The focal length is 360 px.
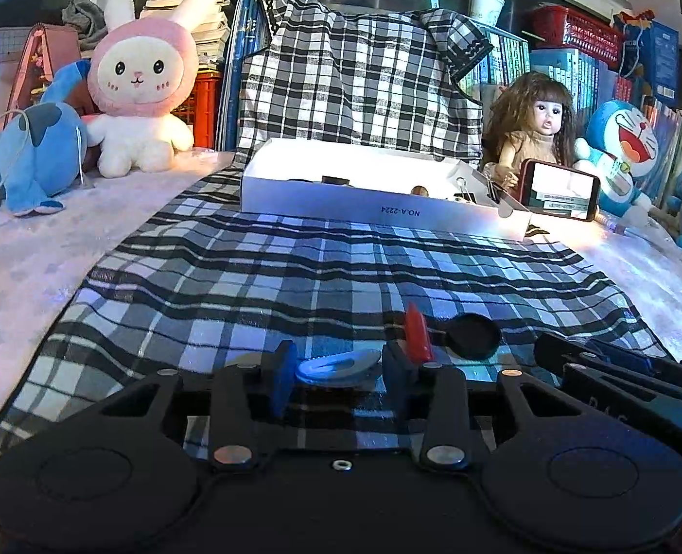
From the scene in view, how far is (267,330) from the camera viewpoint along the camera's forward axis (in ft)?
0.64

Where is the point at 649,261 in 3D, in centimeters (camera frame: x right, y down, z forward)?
(43.2, -1.5, 37.2)

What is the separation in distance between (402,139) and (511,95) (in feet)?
0.67

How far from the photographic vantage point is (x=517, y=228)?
35.5cm

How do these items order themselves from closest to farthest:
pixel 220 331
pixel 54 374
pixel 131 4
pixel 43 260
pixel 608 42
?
pixel 54 374, pixel 220 331, pixel 43 260, pixel 131 4, pixel 608 42

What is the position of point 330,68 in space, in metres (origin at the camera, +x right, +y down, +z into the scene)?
(-0.017, -0.320, 0.494)

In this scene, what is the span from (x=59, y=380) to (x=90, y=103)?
49.7cm

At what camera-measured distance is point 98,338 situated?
0.512 feet

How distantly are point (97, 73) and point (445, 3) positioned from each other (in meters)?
0.81

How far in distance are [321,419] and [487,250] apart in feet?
0.80

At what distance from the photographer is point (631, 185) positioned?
0.51m

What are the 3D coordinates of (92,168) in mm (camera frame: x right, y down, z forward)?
(-385, -163, 446)

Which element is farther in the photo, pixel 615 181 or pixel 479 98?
pixel 479 98

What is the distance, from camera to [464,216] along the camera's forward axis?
1.129ft

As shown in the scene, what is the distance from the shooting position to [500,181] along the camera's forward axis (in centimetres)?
51.4

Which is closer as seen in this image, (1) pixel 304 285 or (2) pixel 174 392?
(2) pixel 174 392

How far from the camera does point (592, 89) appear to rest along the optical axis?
1.869ft

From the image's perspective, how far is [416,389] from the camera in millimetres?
99

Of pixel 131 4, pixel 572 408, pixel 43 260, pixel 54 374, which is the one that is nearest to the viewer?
pixel 572 408

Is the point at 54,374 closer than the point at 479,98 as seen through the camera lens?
Yes

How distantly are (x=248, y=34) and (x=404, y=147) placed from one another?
0.32 metres

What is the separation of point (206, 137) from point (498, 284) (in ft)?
1.67

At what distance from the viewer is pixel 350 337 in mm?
201
